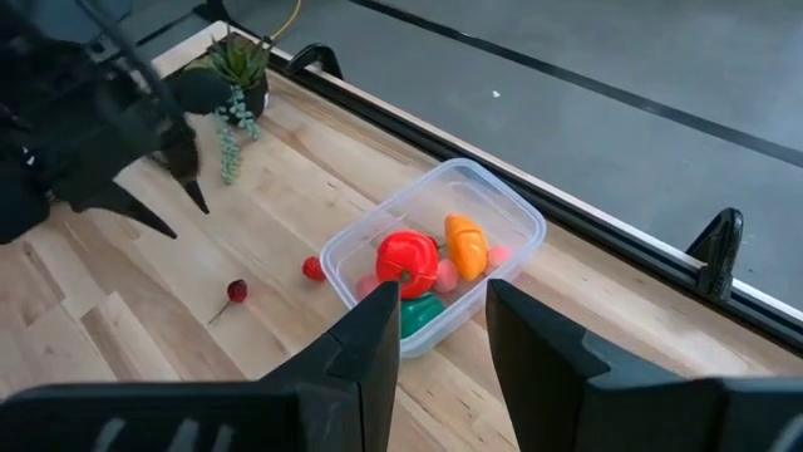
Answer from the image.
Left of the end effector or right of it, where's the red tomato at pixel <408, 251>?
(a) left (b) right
(a)
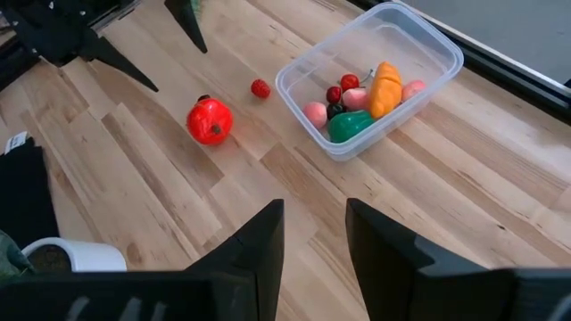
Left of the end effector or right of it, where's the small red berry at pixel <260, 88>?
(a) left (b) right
(a)
